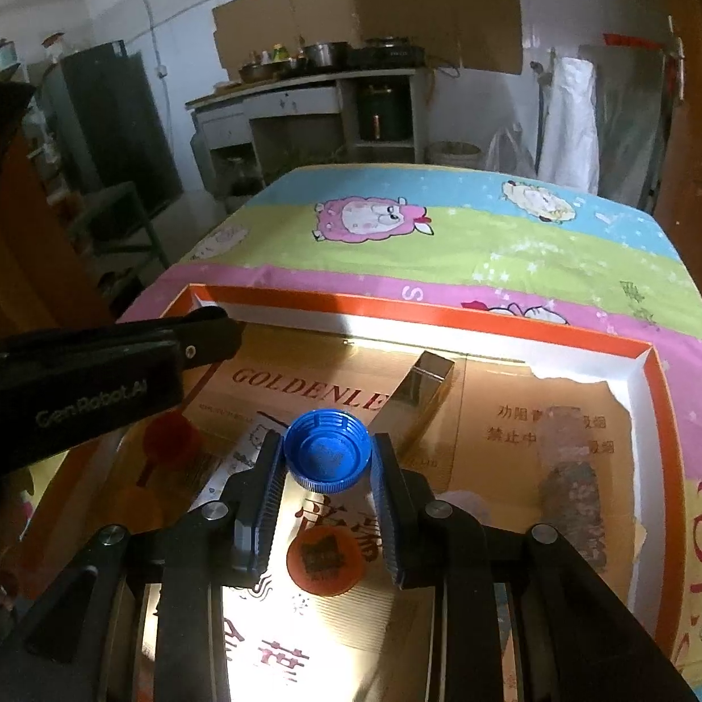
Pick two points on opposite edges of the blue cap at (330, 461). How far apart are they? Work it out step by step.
True span ≈ 3.1 cm
Endpoints: (319, 409), (337, 492)
Span in pixels = √((337 - 319)² + (492 - 409)²) = 85 px
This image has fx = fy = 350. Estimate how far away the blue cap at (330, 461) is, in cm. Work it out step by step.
Depth = focal length · true span / span in pixels = 350 · 3.1 / 85 = 12.8 cm
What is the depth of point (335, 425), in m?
0.127
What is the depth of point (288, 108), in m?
1.337
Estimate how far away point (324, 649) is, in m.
0.102
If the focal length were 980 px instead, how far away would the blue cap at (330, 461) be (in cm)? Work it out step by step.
Depth = focal length · true span / span in pixels = 980 · 3.1 / 85 = 35.7 cm
